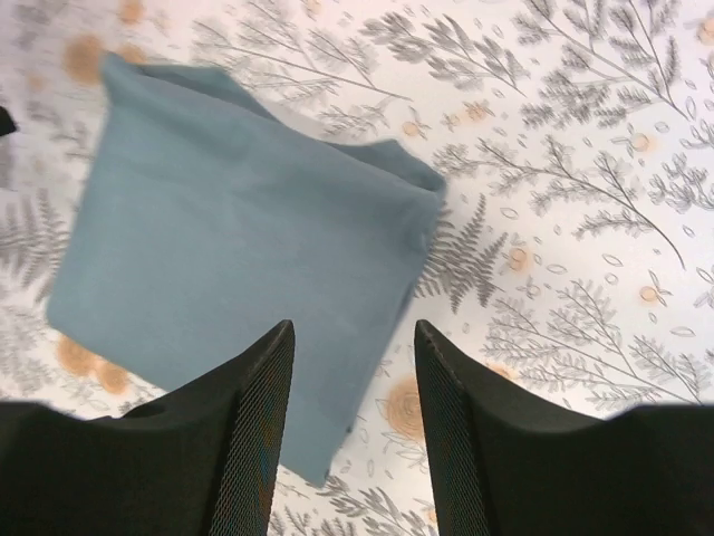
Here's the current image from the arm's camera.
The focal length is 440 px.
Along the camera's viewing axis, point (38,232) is 36.7cm out.
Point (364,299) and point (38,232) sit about 29.3cm from each other.
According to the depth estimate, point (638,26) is 24.7cm from the camera.
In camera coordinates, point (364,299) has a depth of 27.5cm.
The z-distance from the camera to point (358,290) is 27.6cm.
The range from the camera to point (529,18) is 26.0cm.
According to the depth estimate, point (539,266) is 27.3cm from the camera.
